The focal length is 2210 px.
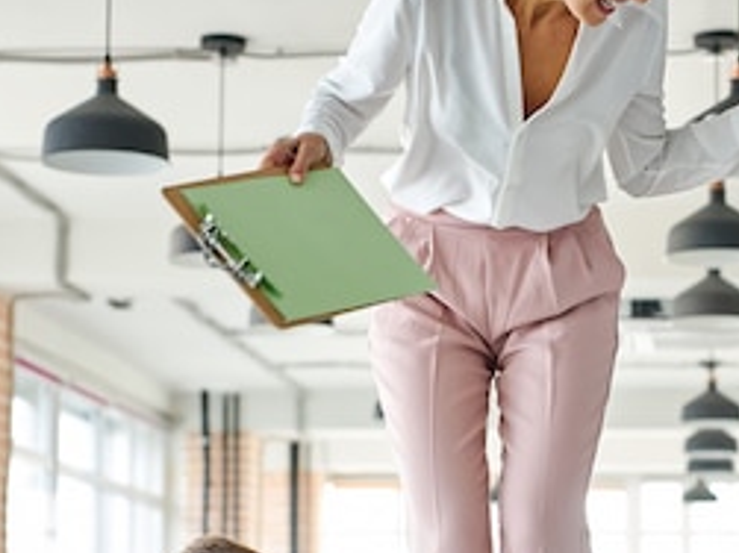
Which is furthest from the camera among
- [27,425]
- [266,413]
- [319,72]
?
[266,413]

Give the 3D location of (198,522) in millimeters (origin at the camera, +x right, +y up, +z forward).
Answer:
(-1318, -1902, 17187)

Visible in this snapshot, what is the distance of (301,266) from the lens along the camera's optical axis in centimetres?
231

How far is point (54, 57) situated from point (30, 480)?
6190 mm

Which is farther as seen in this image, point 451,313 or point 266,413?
point 266,413

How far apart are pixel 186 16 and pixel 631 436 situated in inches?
400

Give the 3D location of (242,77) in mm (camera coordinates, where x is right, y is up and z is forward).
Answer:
(-482, 760, 8625)

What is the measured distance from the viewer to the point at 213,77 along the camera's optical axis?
342 inches

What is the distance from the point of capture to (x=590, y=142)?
2544 millimetres

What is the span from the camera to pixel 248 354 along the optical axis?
15.3m

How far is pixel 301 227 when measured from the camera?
2.32 metres

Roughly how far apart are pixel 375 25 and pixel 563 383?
0.46m

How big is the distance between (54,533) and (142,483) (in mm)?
2314

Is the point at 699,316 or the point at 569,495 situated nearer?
the point at 569,495

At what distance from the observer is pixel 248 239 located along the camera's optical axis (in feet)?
7.50

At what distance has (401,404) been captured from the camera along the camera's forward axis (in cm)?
259

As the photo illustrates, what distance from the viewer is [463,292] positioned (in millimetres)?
2558

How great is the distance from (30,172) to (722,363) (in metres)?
6.17

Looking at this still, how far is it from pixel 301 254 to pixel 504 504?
449 millimetres

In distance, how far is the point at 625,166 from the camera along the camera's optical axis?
106 inches

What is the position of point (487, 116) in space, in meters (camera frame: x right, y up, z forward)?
(0.13, 0.18, 2.52)

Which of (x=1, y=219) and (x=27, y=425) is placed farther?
(x=27, y=425)

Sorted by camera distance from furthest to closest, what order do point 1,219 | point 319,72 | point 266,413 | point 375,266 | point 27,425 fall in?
point 266,413 → point 27,425 → point 1,219 → point 319,72 → point 375,266
